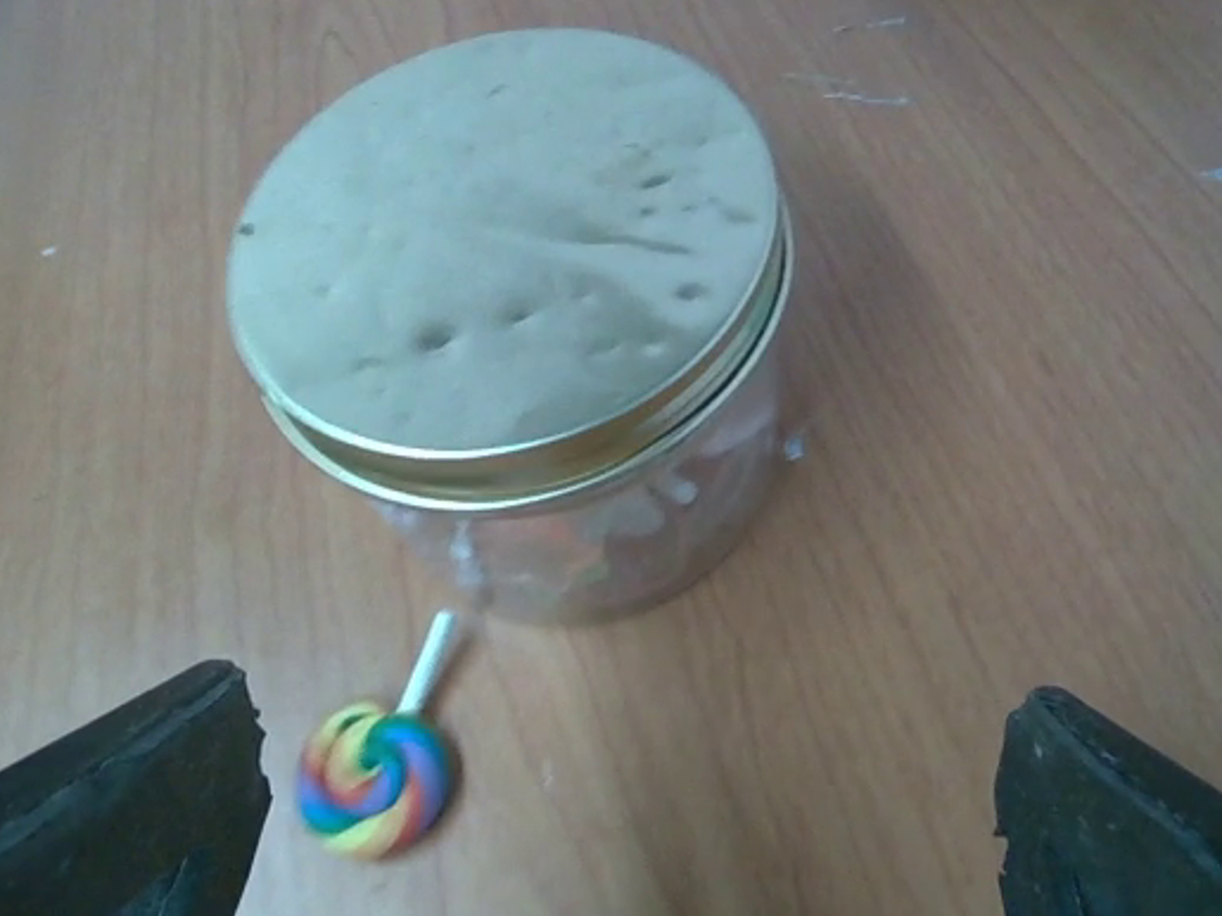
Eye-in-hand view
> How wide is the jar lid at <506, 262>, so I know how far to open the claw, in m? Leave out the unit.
0.079
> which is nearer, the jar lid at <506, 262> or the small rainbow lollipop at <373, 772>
jar lid
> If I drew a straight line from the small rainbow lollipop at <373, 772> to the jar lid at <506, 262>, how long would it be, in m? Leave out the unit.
0.088
